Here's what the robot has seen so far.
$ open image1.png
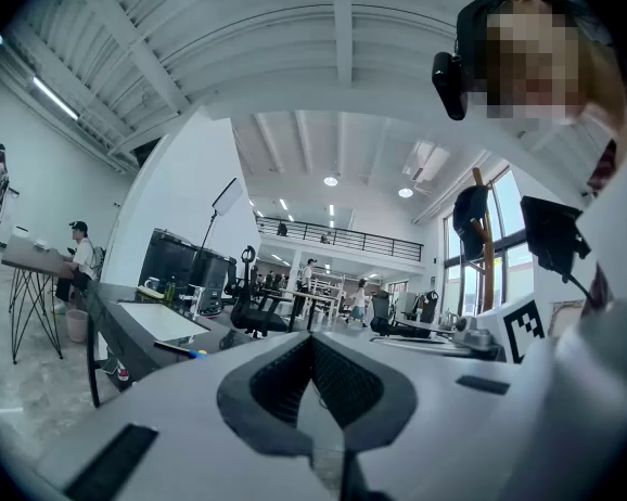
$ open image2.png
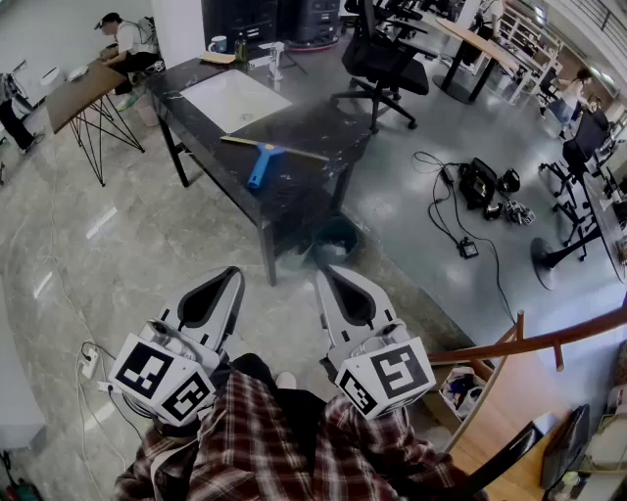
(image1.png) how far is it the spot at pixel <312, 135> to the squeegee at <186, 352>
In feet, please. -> 21.9 ft
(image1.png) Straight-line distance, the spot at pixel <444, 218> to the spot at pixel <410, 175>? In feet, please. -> 7.3 ft
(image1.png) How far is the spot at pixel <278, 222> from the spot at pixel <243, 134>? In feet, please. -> 13.3 ft
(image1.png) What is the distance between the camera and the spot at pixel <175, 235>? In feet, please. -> 4.9 ft
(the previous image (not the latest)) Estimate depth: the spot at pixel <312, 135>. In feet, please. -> 17.3 ft
